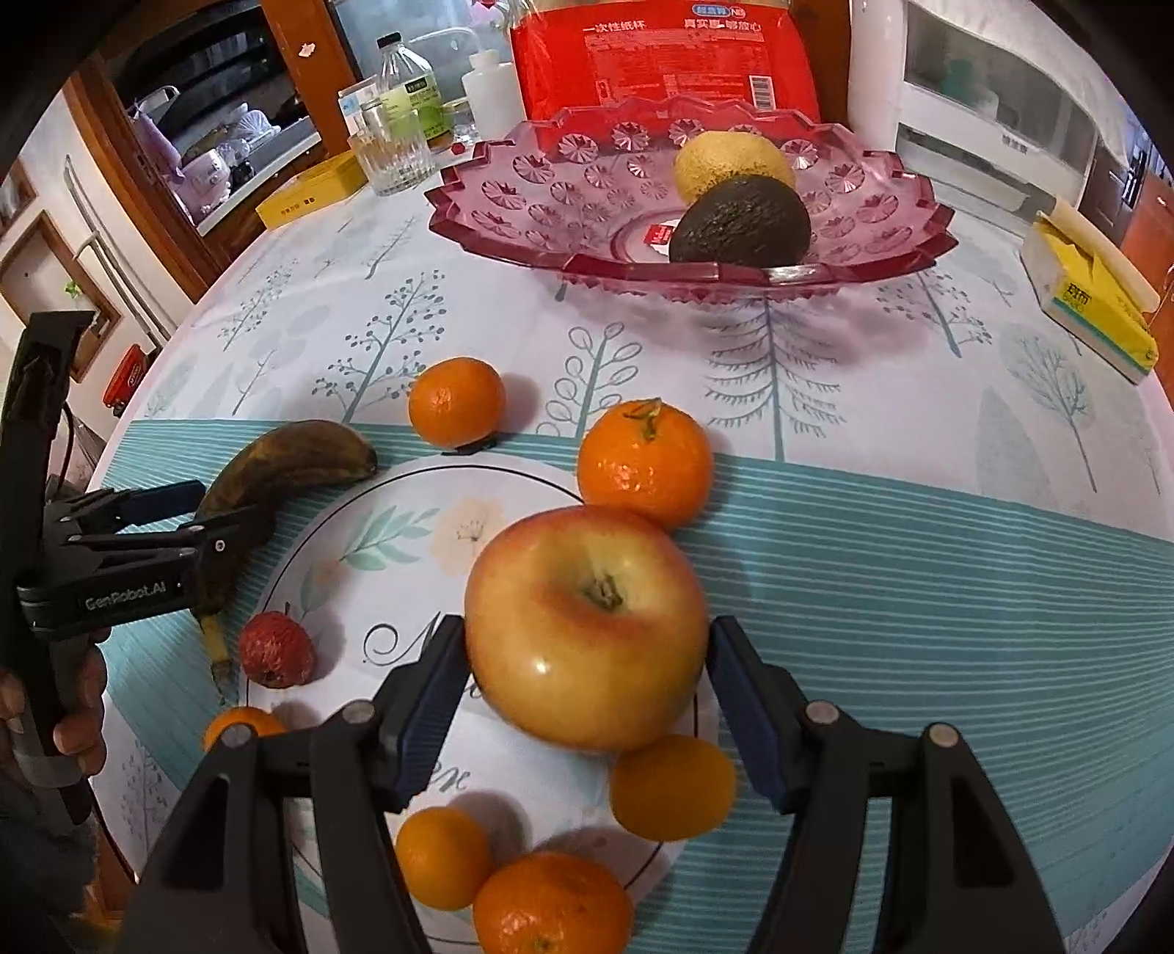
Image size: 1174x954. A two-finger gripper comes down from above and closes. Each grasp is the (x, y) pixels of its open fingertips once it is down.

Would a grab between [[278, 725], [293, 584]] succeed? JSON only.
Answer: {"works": true}

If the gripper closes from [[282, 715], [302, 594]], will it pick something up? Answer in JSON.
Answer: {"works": true}

